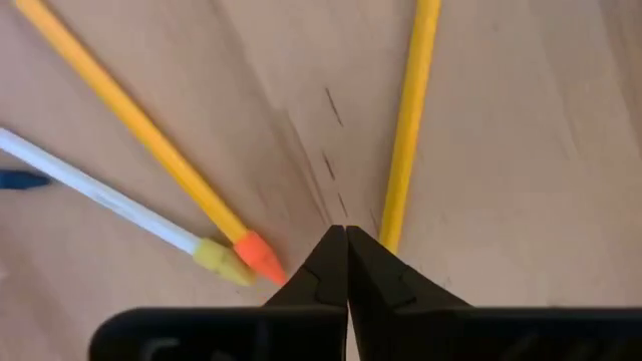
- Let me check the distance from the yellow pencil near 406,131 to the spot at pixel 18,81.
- 14.9 cm
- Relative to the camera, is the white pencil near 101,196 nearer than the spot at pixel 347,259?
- no
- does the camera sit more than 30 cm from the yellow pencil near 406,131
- no
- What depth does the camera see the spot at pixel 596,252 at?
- 12.2 cm
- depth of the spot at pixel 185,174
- 12.1 cm
